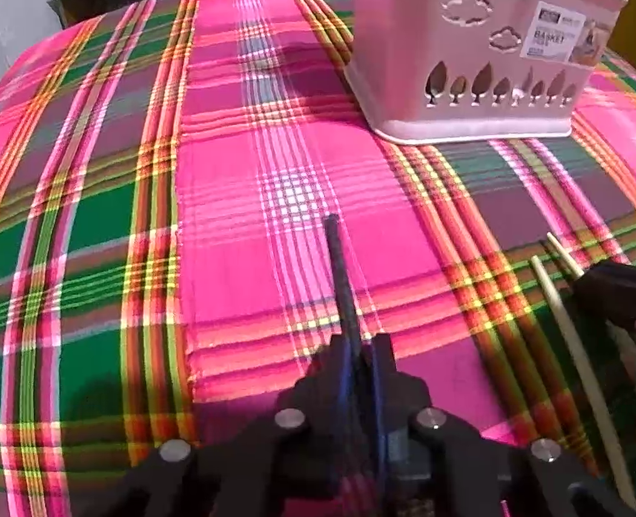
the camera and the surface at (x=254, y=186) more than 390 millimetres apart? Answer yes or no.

No

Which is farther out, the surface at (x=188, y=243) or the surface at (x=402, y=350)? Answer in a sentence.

Of the surface at (x=188, y=243) and the surface at (x=402, y=350), the one sitting further away is the surface at (x=188, y=243).

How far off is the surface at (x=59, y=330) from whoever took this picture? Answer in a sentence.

The distance between the lens and the surface at (x=59, y=330) is 132 millimetres.

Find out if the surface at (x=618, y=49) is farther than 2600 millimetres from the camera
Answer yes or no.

No

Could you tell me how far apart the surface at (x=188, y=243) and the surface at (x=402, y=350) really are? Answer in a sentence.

Going straight from the surface at (x=188, y=243) to the surface at (x=402, y=350) covers 98 millimetres.

